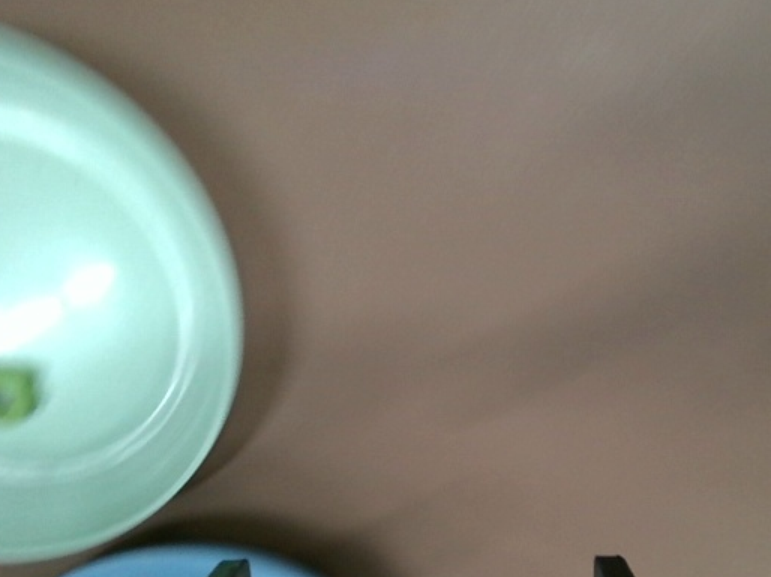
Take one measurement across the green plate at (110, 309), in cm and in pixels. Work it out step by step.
Real span: about 17.2 cm
Opposite edges: (110, 86), (110, 537)
Span in the image = 537 - 86 = 451 px
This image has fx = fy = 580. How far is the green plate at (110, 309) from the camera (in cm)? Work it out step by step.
Distance = focal length * real span / span in the image = 580 * 17.2 / 451 = 22.1 cm
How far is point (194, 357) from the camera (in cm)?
22.4
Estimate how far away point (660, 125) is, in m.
0.23
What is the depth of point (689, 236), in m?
0.24
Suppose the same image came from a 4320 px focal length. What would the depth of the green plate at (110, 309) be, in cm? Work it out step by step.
Distance = focal length * real span / span in the image = 4320 * 17.2 / 451 = 164.8 cm
